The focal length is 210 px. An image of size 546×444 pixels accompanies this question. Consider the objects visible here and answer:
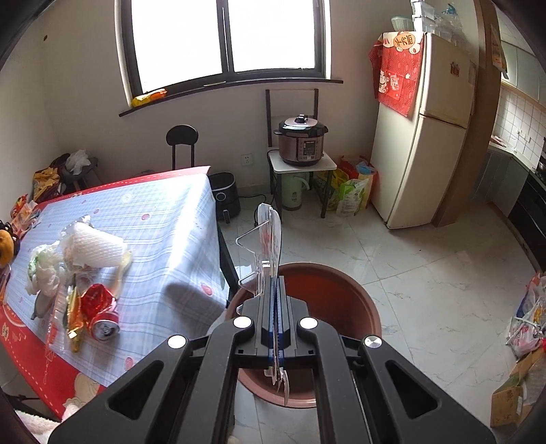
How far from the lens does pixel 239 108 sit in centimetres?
123.9

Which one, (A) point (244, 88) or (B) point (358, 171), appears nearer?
(A) point (244, 88)

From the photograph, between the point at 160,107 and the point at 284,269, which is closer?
the point at 284,269

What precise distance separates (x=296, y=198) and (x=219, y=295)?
48.69 inches

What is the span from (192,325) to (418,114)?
4.327ft

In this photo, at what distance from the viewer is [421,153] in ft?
3.06

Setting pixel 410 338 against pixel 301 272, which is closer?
pixel 301 272

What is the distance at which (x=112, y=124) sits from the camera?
106.9cm

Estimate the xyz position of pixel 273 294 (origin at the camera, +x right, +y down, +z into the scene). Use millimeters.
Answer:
(1, 35, 106)

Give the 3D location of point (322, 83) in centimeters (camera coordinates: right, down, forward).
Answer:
(34.9, -98.9, 116.9)

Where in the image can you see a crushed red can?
(102,314)

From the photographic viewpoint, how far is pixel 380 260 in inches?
47.50

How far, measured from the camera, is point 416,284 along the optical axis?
104.4 centimetres

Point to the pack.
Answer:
(270, 239)

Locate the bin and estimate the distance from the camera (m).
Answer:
(341, 290), 0.371 m

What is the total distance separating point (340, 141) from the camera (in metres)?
1.49

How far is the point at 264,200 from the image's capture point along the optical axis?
1.66 meters

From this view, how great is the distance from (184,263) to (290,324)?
29.8cm

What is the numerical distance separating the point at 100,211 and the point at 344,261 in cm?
126.1

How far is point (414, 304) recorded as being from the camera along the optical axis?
955 mm
